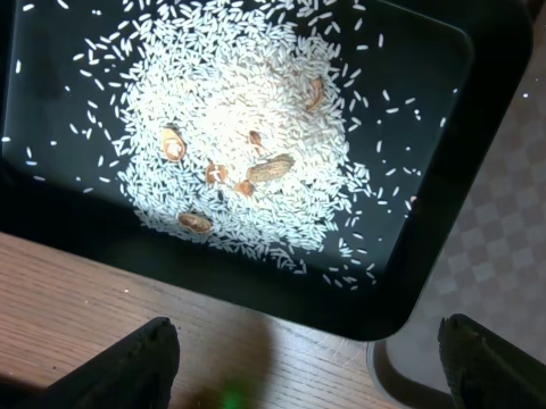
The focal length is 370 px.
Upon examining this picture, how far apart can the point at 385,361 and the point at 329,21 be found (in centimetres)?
21.7

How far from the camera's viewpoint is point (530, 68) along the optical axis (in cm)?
18.9

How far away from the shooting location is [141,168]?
23.0cm

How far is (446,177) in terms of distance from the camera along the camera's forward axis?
19.6cm

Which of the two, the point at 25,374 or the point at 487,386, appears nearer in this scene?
the point at 487,386

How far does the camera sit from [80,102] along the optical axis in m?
0.224

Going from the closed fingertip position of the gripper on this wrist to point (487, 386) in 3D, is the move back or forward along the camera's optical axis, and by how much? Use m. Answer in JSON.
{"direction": "back", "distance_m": 0.025}

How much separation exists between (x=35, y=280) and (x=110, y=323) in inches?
2.27

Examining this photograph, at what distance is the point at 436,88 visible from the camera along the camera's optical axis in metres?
0.198

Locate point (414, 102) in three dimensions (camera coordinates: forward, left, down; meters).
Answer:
(0.201, -0.080, -0.057)

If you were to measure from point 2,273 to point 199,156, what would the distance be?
165mm

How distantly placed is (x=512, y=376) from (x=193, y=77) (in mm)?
201

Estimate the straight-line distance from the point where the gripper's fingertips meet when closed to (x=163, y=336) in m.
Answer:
0.035

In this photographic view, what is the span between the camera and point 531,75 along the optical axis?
19.0 centimetres

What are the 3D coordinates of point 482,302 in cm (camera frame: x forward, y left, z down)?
(22.9, -13.7, 6.4)

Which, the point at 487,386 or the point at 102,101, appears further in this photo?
the point at 102,101

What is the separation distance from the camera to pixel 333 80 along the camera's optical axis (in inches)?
7.98

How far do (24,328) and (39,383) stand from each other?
0.047m

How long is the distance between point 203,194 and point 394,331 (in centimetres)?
13.6

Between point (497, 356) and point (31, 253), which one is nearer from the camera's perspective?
point (497, 356)

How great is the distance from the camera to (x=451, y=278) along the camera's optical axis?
227mm

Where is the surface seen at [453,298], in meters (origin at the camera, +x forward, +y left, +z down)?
(0.230, -0.117, 0.061)

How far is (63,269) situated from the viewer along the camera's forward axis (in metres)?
0.259

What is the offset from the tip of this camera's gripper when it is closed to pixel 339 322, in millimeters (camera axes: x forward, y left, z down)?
(117, -31, 34)

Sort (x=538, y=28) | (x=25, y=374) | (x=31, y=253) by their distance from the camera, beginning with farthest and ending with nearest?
(x=25, y=374)
(x=31, y=253)
(x=538, y=28)

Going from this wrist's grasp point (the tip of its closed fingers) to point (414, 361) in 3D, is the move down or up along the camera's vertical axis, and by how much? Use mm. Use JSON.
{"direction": "down", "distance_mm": 75}

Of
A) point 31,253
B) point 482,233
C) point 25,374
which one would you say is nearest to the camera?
point 482,233
